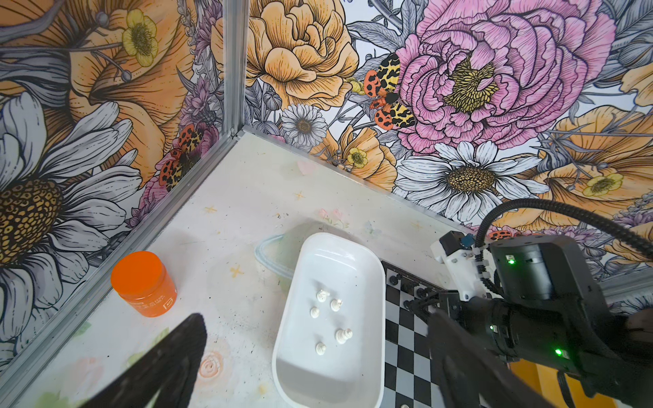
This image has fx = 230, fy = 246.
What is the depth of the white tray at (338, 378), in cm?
38.4
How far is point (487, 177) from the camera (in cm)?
57.6
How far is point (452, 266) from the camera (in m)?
0.342
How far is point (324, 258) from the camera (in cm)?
47.6
